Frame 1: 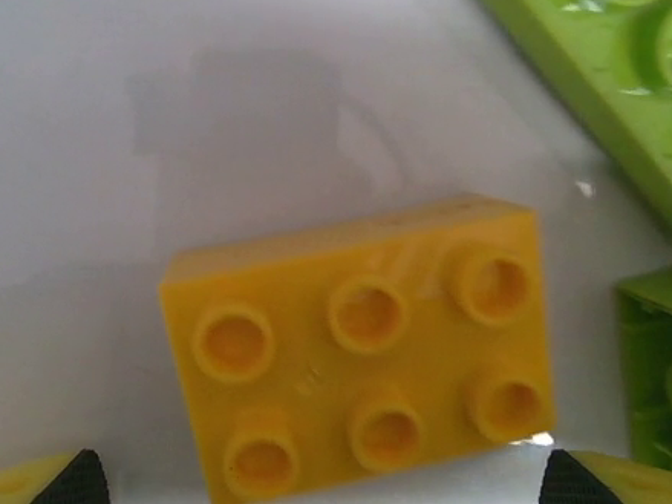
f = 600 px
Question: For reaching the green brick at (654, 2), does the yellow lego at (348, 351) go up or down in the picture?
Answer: up

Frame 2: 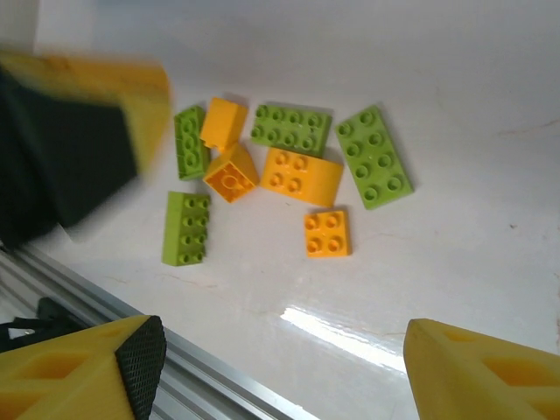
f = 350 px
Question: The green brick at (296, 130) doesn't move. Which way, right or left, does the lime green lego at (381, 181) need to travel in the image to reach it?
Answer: left

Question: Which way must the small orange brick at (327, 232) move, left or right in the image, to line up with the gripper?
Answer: left

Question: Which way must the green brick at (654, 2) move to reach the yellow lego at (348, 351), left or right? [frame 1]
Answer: left

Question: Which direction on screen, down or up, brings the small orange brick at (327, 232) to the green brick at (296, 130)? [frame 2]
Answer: up

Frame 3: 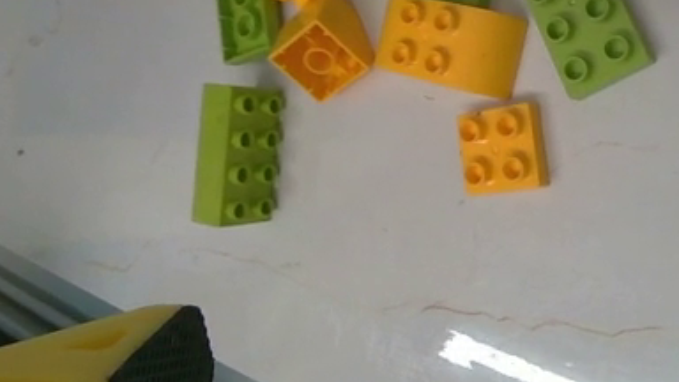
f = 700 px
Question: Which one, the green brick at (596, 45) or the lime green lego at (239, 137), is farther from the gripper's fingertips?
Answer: lime green lego

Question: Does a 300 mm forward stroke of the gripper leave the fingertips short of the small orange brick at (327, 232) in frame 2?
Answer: no

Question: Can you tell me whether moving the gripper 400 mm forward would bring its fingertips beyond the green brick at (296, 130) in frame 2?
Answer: yes

